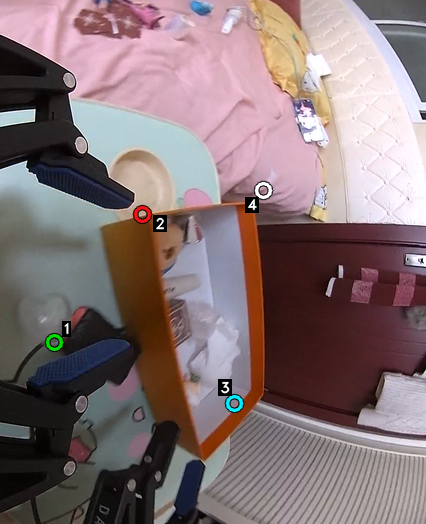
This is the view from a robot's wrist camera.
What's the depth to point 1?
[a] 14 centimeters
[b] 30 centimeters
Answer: [a] 14 centimeters
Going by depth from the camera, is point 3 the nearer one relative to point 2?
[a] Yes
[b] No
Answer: [b] No
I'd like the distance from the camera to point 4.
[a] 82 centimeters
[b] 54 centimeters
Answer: [b] 54 centimeters
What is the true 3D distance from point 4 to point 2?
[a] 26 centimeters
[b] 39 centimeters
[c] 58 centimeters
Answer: [b] 39 centimeters
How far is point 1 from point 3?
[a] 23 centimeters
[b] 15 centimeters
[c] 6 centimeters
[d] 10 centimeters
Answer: [a] 23 centimeters
